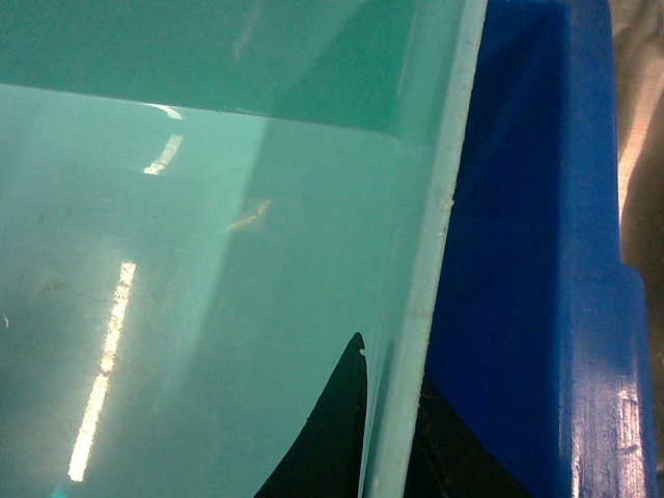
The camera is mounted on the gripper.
Operator: The spot at (248, 202) vs the spot at (404, 364): is the first one nearer the camera?
Robot: nope
Operator: Need to know if the spot at (630, 348) is further from the camera than the spot at (265, 384).
Robot: nope
Operator: Camera distance of the spot at (227, 333) in mm? A rough figure will do.
Robot: 155 millimeters
Operator: Please report the distance between the lens and the spot at (79, 209). Report lengths in mm. A rough figure will do.
Robot: 170 millimeters
Operator: Need depth of the spot at (170, 193) from the camera. Report lengths in mm. A rough figure will do.
Robot: 170 millimeters
